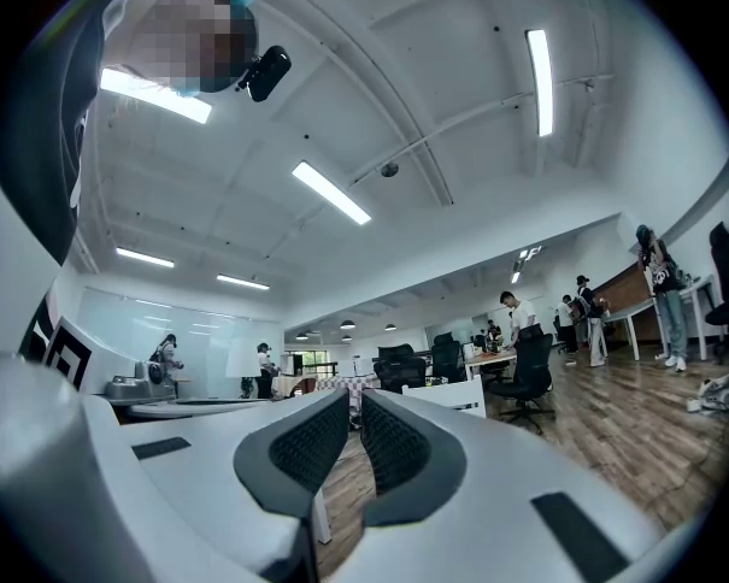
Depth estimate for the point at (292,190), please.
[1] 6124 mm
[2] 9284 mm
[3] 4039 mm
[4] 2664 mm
[4] 2664 mm
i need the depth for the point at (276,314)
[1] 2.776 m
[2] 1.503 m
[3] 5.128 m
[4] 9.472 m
[3] 5.128 m
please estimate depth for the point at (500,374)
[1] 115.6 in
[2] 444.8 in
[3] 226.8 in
[1] 115.6 in
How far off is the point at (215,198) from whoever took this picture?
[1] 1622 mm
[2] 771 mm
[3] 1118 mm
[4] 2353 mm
[4] 2353 mm
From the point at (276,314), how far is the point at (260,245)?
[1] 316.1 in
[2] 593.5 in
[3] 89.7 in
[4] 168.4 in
[3] 89.7 in
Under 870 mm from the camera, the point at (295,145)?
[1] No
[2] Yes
[1] No
